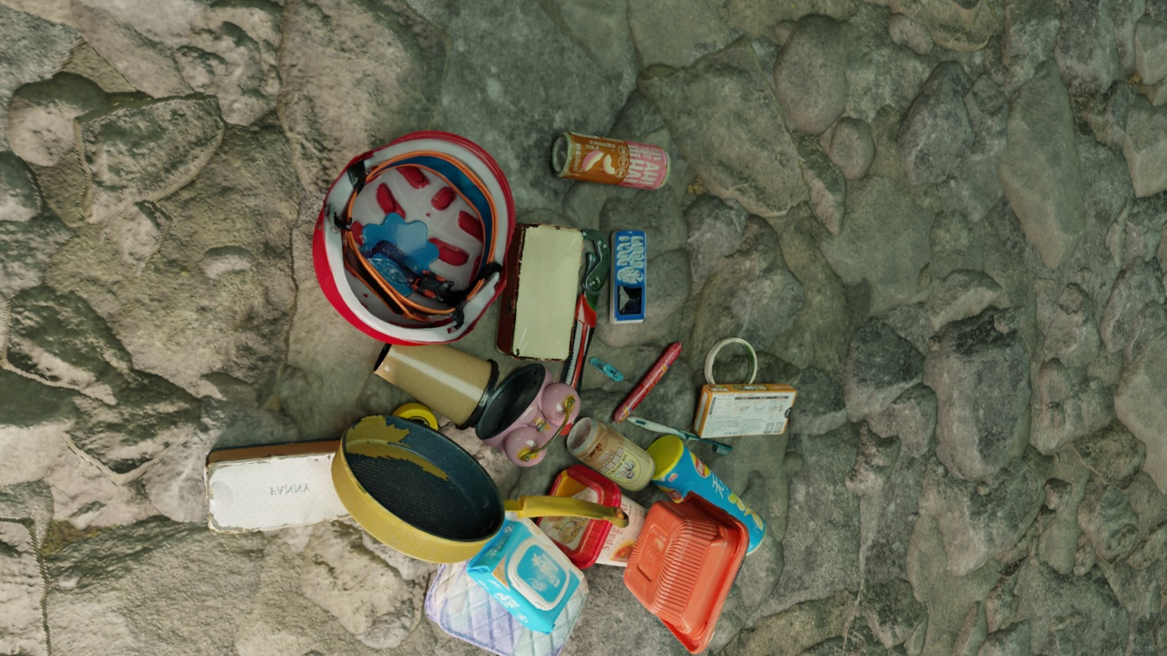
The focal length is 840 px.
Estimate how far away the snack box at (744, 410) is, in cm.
121.5
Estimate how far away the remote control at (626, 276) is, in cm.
111.4
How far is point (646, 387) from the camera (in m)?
1.141
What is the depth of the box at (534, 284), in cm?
103.4
